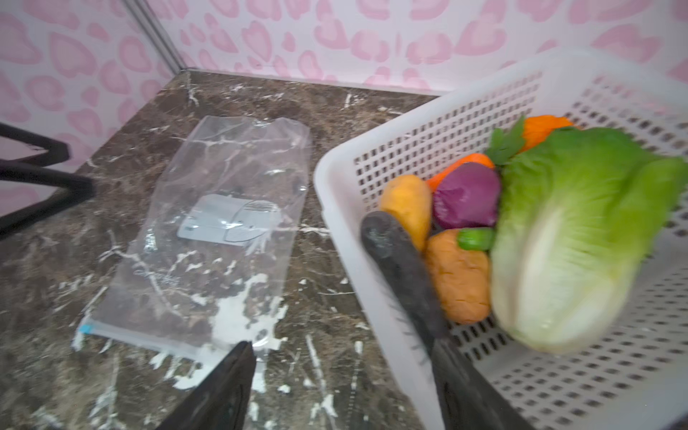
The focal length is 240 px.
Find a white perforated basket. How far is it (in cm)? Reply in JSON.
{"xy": [620, 386], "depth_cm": 14.9}
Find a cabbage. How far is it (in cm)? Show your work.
Pixel: (591, 193)
Opposite edges: (512, 335), (619, 130)
Apparent span = √((619 − 512)² + (335 − 130)²) = 231 px
True span ≈ 17.7 cm
Distance from the camera = focal length × true span ÷ apparent span = 240 × 17.7 ÷ 231 = 18.4 cm
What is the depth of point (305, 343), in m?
0.27
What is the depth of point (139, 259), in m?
0.35
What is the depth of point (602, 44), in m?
0.33
